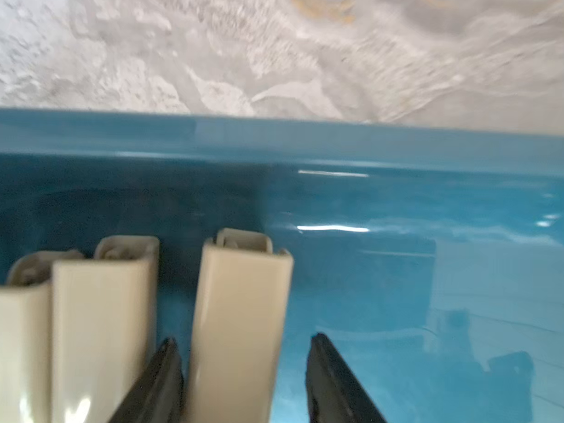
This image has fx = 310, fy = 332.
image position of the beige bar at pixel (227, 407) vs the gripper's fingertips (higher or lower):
lower
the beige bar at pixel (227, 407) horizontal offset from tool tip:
left 0.2in
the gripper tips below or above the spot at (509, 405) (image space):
above
